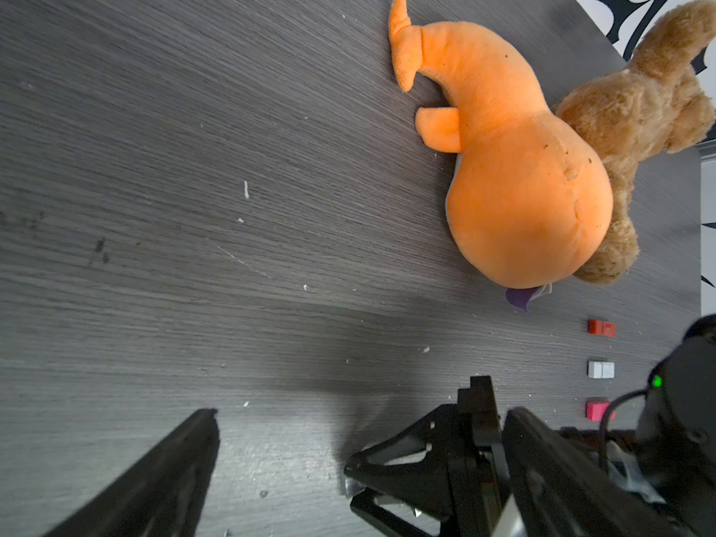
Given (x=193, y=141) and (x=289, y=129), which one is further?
(x=289, y=129)

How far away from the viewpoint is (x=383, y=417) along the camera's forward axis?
22.2cm

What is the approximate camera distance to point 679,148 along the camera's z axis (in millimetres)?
346

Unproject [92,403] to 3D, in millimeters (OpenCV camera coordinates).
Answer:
(-125, 60, 143)

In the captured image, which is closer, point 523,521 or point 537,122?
point 523,521

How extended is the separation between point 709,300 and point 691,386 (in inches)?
32.13

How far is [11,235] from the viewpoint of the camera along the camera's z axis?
0.130 metres

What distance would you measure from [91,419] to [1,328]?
0.172 ft

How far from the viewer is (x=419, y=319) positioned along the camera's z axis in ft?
0.793

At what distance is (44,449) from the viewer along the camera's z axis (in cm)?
13.4

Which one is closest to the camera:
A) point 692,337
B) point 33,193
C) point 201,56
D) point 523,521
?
point 523,521

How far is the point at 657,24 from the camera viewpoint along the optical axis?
0.893ft

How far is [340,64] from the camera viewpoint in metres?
0.213

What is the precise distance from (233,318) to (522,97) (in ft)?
0.779

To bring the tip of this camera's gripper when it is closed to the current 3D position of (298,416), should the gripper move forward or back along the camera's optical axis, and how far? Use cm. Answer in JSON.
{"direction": "forward", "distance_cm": 9.4}

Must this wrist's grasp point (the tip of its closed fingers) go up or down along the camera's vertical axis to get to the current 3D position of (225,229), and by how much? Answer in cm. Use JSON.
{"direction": "up", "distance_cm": 6.9}

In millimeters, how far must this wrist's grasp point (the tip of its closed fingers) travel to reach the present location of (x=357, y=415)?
124

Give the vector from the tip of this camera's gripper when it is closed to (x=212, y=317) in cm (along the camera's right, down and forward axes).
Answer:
(-8.1, -2.2, 7.2)

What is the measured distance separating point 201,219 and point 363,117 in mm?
133

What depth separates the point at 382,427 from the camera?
22.1 cm

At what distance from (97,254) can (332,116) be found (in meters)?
0.157

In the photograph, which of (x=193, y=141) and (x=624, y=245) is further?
(x=624, y=245)

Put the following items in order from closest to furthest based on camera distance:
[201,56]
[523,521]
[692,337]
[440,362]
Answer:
[523,521]
[692,337]
[201,56]
[440,362]

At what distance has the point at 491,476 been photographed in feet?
0.484

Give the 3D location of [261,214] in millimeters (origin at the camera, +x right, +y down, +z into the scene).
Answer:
(-59, -32, 183)

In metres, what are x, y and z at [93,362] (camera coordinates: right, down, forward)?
(-0.126, 0.042, 0.143)

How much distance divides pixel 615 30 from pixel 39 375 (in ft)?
2.444
